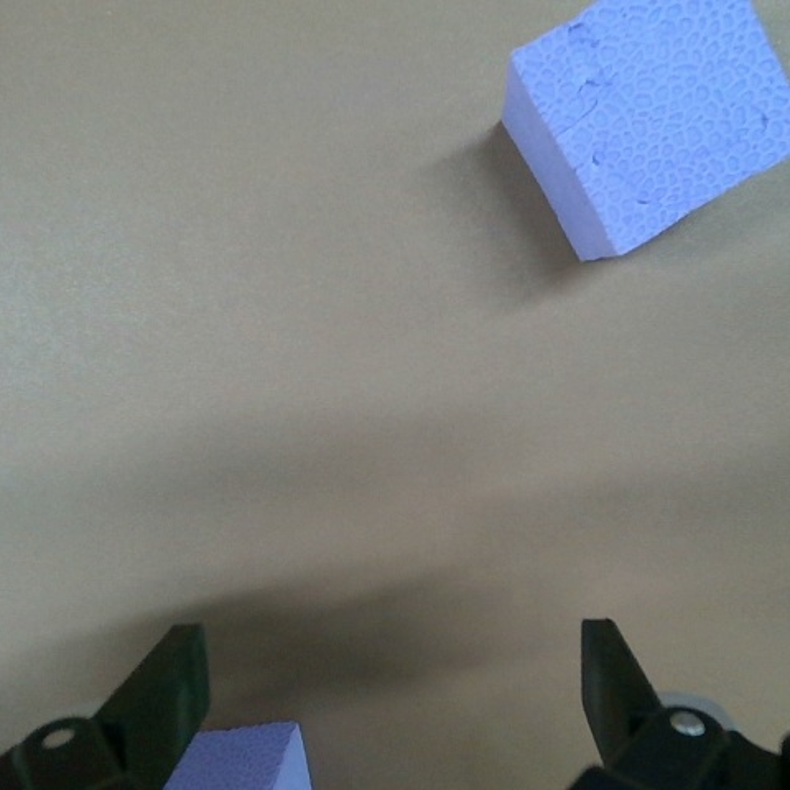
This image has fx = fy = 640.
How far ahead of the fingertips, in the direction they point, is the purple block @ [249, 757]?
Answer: 7.6 centimetres
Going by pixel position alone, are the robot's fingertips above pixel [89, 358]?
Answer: No
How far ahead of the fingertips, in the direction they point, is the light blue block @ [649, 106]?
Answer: 0.9 centimetres
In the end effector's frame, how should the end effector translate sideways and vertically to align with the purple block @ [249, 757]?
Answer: Left: 6.3 centimetres; down: 9.2 centimetres
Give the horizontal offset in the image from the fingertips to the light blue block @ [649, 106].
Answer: Right: 6.3 centimetres
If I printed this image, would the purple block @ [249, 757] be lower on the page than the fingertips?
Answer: Yes
